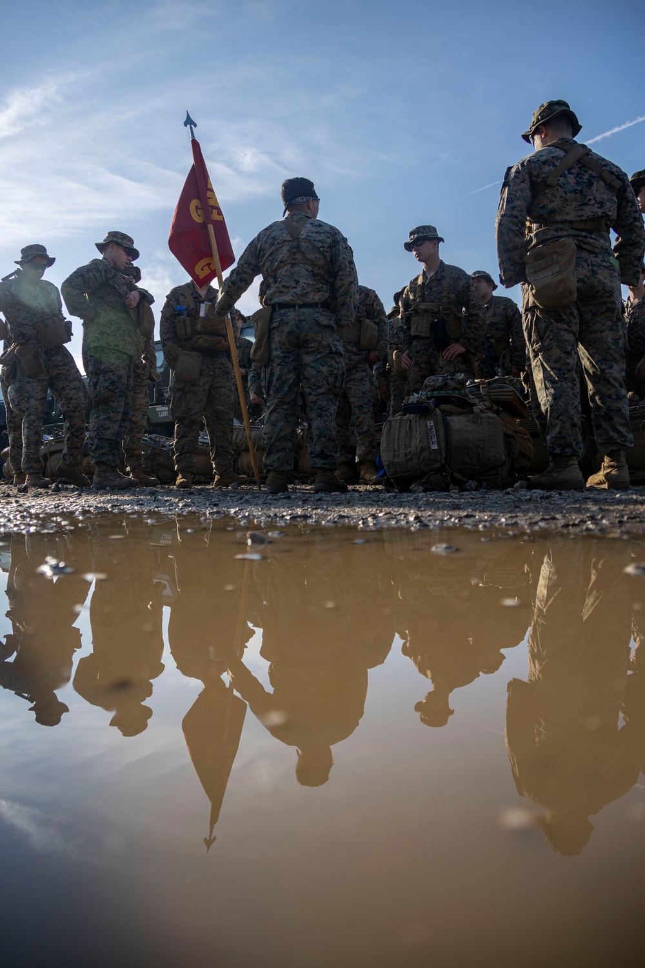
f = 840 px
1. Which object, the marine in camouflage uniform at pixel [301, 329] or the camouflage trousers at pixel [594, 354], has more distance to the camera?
the marine in camouflage uniform
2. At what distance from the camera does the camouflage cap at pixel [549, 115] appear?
370cm
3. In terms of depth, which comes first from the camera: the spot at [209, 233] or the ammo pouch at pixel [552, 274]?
the ammo pouch at pixel [552, 274]
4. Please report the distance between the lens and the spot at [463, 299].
518cm
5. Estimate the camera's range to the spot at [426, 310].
517cm
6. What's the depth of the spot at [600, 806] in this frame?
132cm
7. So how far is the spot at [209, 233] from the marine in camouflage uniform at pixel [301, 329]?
138cm
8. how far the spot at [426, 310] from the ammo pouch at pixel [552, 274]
169cm
